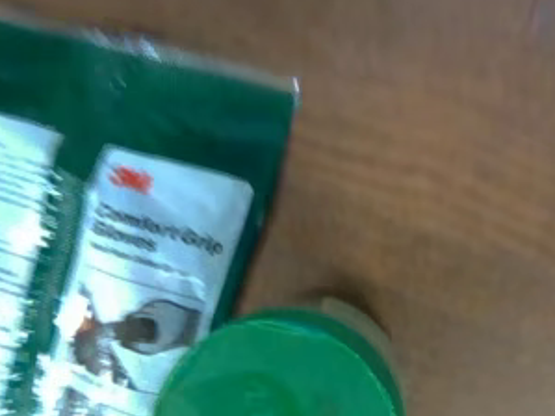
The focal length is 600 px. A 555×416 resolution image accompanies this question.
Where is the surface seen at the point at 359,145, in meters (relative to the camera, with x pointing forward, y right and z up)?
(0.234, 0.031, 0.024)

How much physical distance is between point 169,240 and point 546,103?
149mm

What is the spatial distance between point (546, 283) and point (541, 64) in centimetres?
8.0

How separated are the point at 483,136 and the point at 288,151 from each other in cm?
7.4

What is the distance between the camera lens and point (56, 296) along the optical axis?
235 mm

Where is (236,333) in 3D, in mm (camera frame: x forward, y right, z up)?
(152, -10, -32)

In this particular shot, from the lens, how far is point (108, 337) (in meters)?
0.225

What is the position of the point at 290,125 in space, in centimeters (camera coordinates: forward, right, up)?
(24.0, 0.5, 3.2)

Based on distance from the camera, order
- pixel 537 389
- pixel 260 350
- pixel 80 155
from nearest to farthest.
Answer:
pixel 260 350
pixel 537 389
pixel 80 155

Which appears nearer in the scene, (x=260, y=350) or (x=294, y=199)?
(x=260, y=350)

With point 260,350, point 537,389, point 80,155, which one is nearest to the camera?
point 260,350

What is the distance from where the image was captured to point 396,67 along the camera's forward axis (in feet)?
0.769

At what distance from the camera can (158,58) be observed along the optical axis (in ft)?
0.819

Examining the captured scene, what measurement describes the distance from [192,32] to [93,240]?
3.70 inches

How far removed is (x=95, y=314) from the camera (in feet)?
0.748

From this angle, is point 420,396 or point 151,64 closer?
point 420,396

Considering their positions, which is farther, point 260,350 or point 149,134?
point 149,134

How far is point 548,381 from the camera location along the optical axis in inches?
8.47

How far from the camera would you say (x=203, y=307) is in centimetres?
23.0

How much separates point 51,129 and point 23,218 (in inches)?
1.51

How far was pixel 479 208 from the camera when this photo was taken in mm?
224

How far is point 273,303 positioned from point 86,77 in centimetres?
12.2

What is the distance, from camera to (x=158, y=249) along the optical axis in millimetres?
229
